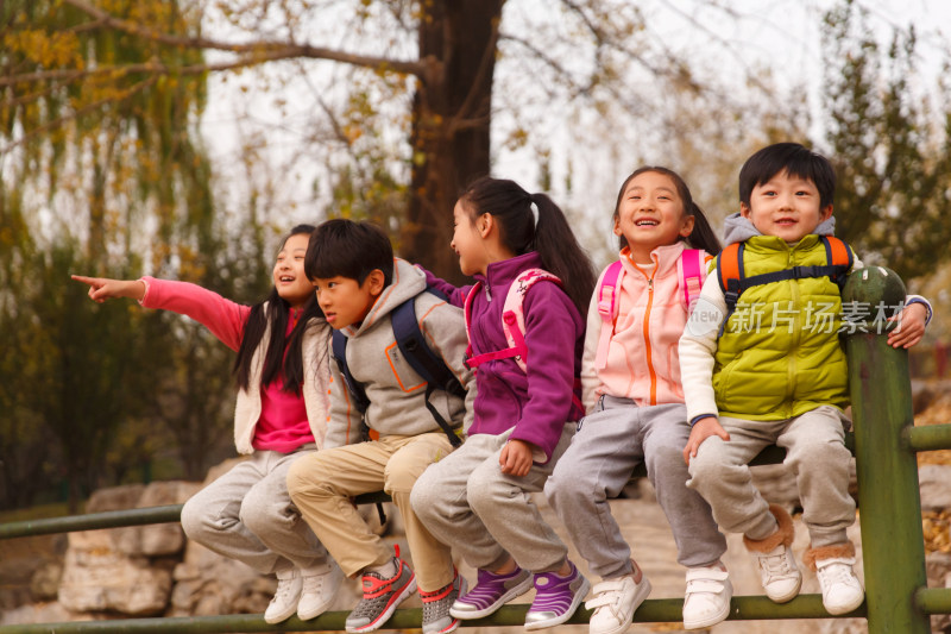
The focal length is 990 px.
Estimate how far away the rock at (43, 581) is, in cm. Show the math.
Endpoints: (49, 561), (49, 600)
Real size ~ 31.6 cm
Size in the image = 600 - 561 = 39 px
Depth = focal length * real size / size in the image = 990 * 31.6 / 39 = 802.2 cm
